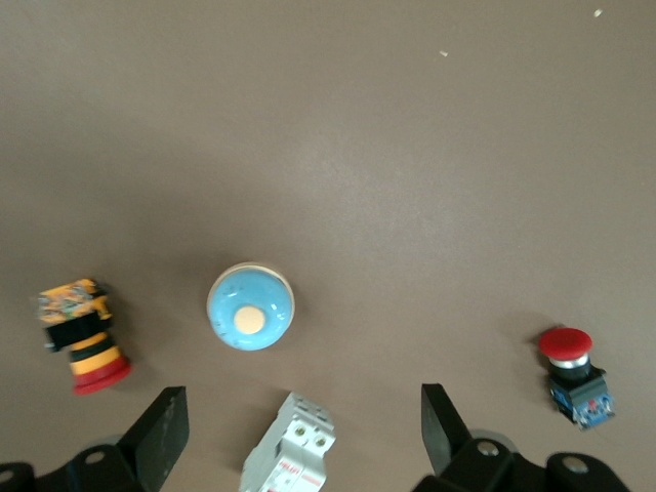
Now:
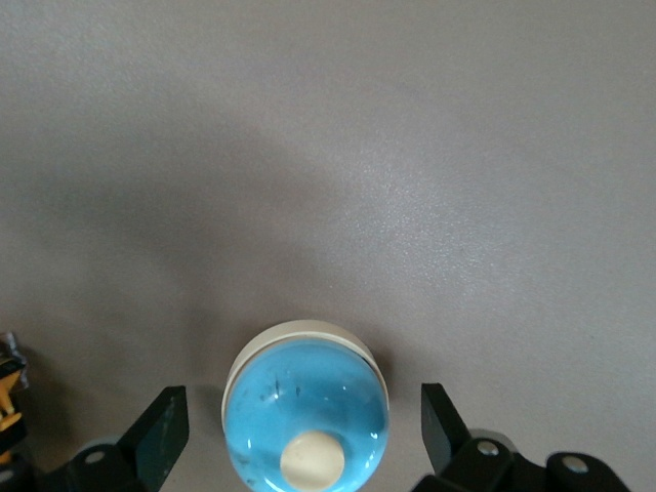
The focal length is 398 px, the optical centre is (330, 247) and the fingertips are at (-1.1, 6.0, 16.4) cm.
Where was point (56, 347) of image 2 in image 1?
[122, 283]
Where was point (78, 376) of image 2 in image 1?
[134, 298]
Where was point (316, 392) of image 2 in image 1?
[252, 291]
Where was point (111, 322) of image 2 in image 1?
[148, 268]
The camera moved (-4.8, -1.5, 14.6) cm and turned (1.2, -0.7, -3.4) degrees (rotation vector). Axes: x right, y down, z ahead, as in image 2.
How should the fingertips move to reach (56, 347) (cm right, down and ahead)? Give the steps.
Same point in image 1: (122, 283)
Lens distortion: small
Corrected for the turn = (122, 283) rotated by (-1.2, 0.7, 3.4) degrees = (126, 279)
Disparity in x = 126 - 56 = 70 px
Pixels from centre = 126 - 330 = -204 px
Depth = (focal length * move right - pixels from centre * move ahead) / disparity = (398 * (-4.8) - (-204) * 14.6) / 70 = (-1910.4 - (-2978.4)) / 70 = 1068 / 70 = 15.3 cm
Right of the camera ≈ -10.7 cm
Down from the camera ≈ 3.9 cm
From the fingertips = (right, down, depth) - fingertips = (-10.7, 3.9, 15.3) - (-1.1, 6.0, 16.4) = (-9.6, -2.1, -1.1) cm
If I closed now, would that point be between the fingertips? no
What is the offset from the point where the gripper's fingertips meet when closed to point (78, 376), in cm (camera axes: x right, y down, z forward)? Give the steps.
Same point in image 1: (134, 298)
Lens distortion: small
Corrected for the turn = (134, 298) rotated by (-1.2, 0.7, 3.4) degrees = (137, 295)
Disparity in y = 295 - 376 = -81 px
Pixels from centre = 295 - 247 = 48 px
Depth = (focal length * move down - pixels from centre * move ahead) / disparity = (398 * (-1.5) - 48 * 14.6) / (-81) = (-597 - 700.8) / (-81) = -1297.8 / (-81) = 16.0 cm
Right of the camera ≈ -10.3 cm
Down from the camera ≈ 5.3 cm
From the fingertips = (right, down, depth) - fingertips = (-10.3, 5.3, 16.0) - (-1.1, 6.0, 16.4) = (-9.2, -0.7, -0.4) cm
If I closed now, would that point be between the fingertips? no
